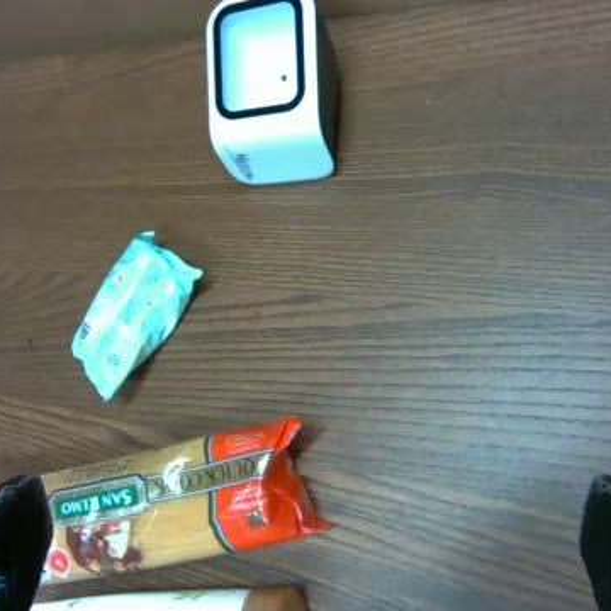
Which of the spaghetti packet at [199, 499] or the teal packet at [141, 297] has the larger y coordinate if y increases upward in the image? the teal packet
Between saying the teal packet at [141, 297] is on the photo's right and saying it is on the photo's left, which is the mistake, the second or the first? the first
Is there more horizontal room between the spaghetti packet at [199, 499] and the right edge of the photo than between it and the left edge? yes
Cropping away the upper part of the picture bit by bit, which of the spaghetti packet at [199, 499] or the teal packet at [141, 297] is the last to remain? the spaghetti packet
Turning the picture 90 degrees clockwise into portrait, which half would hold the teal packet at [141, 297], the top or bottom? top
